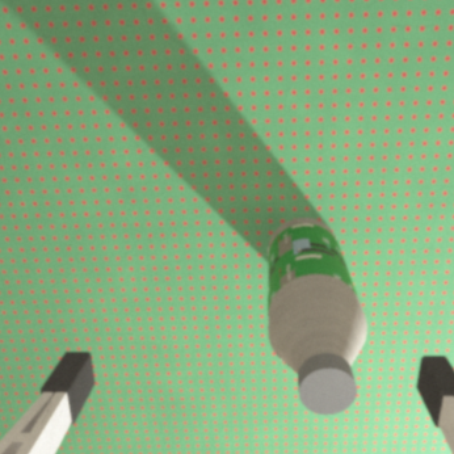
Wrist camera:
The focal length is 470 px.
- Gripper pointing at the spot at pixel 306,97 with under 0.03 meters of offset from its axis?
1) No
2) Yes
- 1
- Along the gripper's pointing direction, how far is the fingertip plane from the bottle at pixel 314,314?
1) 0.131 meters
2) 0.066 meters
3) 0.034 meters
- 1
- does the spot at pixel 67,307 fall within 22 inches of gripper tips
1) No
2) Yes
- 2
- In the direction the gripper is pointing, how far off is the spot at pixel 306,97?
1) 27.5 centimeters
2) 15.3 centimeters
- 1
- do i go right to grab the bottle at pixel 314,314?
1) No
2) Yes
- 2
